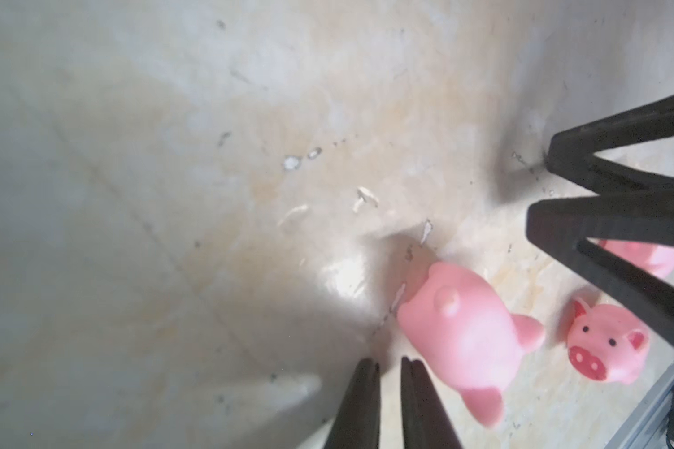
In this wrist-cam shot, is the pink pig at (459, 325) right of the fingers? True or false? True
